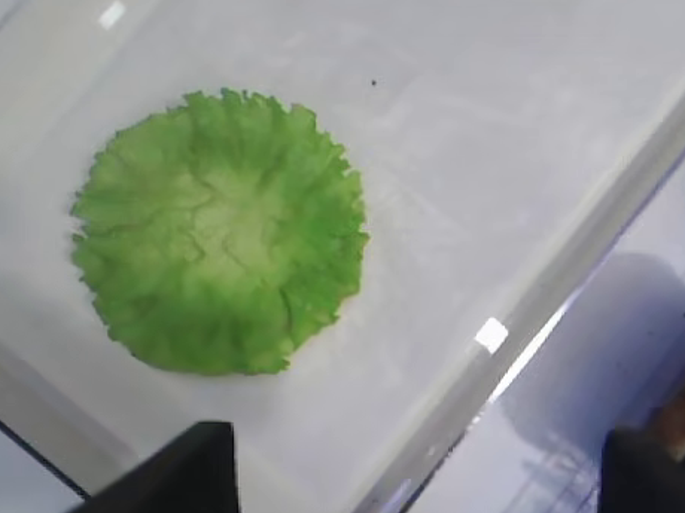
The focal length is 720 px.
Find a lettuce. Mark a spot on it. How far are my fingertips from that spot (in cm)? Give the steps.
Where the fingertips would meet: pixel (425, 462), depth ≈ 12.2 cm
Lettuce: pixel (221, 240), depth ≈ 29.1 cm
Forward = object depth − fingertip depth = 29.1 − 12.2 = 16.9 cm
Right of the fingertips ≈ -8.2 cm
Down from the fingertips ≈ -5.5 cm
Straight-line distance = √(forward² + right² + down²) = √(16.9² + (-8.2)² + (-5.5)²) = 19.6 cm
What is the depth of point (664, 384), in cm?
30.6
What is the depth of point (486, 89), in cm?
31.8
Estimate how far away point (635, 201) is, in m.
0.311
